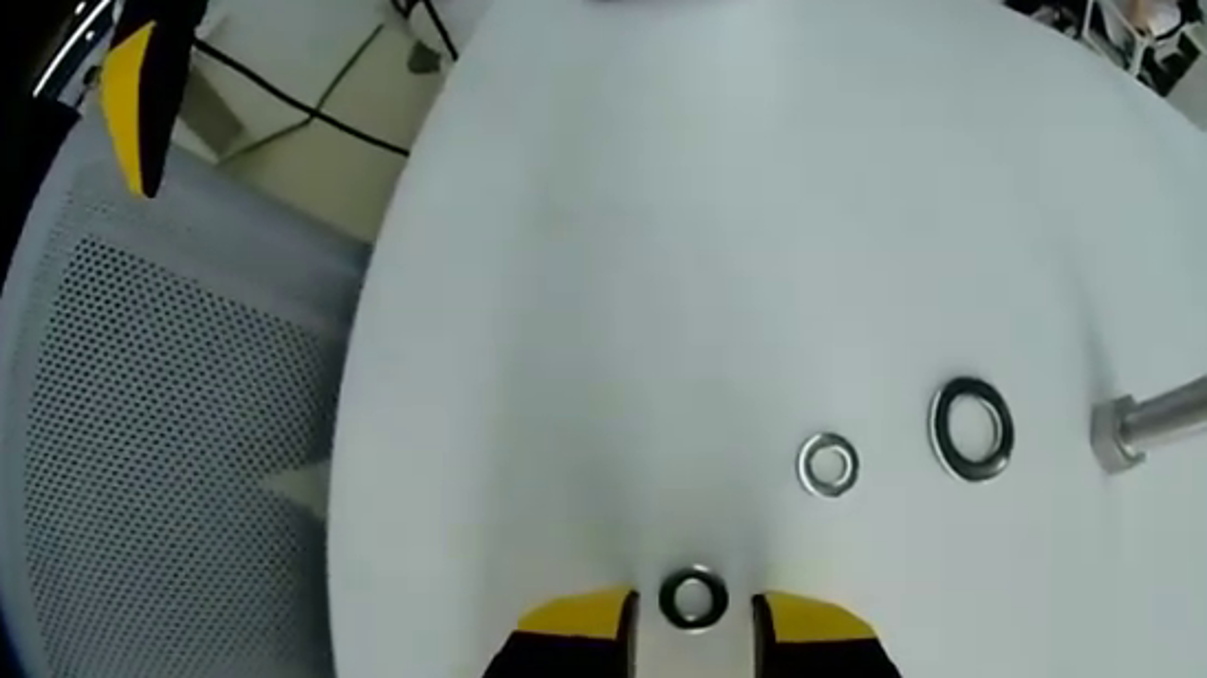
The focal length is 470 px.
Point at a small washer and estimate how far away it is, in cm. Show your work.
Location: (829, 465)
Edge pixels: (828, 432), (828, 496)
Apparent size = 496 - 432 = 64 px
Actual size: about 1.9 cm
Distance = focal length * actual size / apparent size = 470 * 1.9 / 64 = 14.0 cm
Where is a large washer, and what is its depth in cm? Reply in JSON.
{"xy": [972, 428], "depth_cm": 13.1}
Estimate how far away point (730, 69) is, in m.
0.18
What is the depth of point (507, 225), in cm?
15.5
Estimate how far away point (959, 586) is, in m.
0.12
